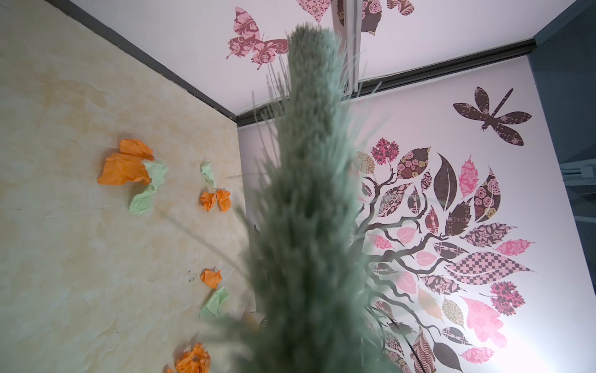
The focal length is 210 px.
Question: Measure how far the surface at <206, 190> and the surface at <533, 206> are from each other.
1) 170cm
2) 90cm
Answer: 2

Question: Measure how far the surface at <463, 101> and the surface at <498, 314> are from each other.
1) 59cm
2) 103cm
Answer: 1

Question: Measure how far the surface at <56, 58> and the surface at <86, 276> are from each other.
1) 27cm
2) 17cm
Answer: 1

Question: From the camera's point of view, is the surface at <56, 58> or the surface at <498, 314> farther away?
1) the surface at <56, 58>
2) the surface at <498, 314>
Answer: 2

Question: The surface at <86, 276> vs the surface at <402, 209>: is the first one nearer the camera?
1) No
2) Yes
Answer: 2

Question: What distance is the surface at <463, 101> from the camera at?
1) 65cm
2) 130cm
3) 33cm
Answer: 1

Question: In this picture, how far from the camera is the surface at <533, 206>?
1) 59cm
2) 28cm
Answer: 1

